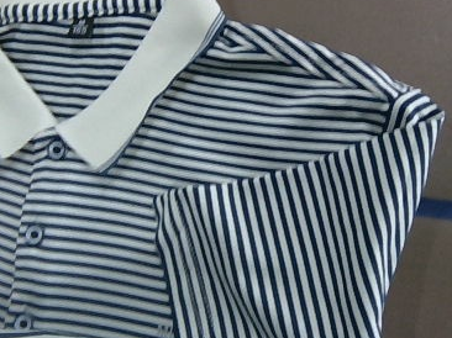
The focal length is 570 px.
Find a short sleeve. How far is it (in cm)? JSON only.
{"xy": [280, 259], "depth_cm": 28.0}
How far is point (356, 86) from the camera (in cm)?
29.6
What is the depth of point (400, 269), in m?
0.286
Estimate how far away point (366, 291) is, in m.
0.262
